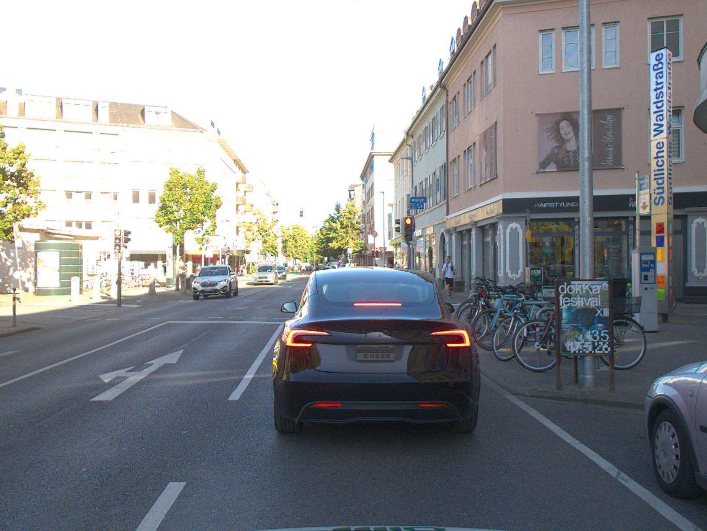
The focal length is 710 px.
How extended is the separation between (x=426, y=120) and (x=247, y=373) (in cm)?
4011

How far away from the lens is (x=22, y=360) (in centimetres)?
1216

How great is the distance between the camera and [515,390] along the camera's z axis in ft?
28.4

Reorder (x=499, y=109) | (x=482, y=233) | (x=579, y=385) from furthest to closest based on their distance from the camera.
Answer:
(x=482, y=233)
(x=499, y=109)
(x=579, y=385)

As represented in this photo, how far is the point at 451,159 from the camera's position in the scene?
3864 cm

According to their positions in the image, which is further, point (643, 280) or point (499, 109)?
point (499, 109)

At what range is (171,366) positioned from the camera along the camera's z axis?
35.5 feet

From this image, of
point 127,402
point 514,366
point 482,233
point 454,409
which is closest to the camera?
point 454,409

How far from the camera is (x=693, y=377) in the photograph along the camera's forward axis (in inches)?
184

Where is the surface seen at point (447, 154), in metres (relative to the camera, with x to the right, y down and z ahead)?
(5.22, -5.86, 39.60)

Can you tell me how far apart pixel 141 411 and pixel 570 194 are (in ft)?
72.6

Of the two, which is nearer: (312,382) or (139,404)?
(312,382)

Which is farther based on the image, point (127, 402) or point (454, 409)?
point (127, 402)

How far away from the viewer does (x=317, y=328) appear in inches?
224

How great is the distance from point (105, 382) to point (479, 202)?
2468cm

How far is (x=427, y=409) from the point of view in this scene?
5.69m

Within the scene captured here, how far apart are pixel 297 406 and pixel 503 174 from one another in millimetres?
23126

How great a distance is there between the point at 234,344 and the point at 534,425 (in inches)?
310

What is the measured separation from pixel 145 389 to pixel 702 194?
73.6ft

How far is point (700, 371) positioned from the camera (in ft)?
15.2

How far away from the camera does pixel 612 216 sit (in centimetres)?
2643

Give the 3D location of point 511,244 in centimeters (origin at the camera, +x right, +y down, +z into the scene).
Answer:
(605, -76, 2723)

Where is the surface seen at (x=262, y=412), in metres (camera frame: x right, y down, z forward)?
(-0.95, 1.46, 7.44)
